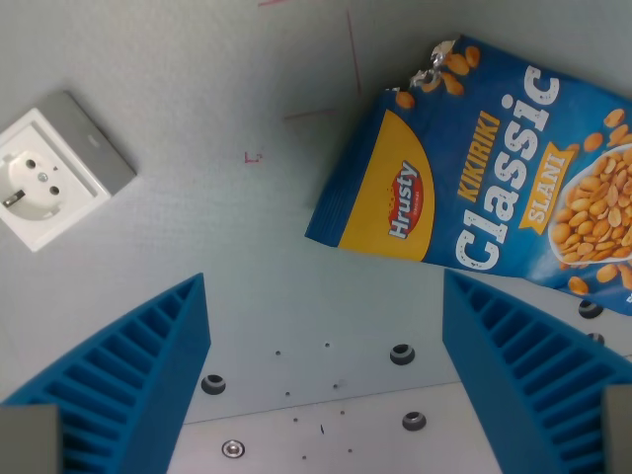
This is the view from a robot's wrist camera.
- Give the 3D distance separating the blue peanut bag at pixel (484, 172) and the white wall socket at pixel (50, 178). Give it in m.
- 0.215 metres
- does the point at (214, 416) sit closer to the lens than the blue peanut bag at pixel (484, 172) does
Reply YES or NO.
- NO
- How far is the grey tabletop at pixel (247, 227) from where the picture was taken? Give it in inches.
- 13.4 inches
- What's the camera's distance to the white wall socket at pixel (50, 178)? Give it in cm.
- 29.7 centimetres
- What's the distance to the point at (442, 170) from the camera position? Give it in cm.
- 30.4 centimetres
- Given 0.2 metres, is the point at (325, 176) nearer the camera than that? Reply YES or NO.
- NO
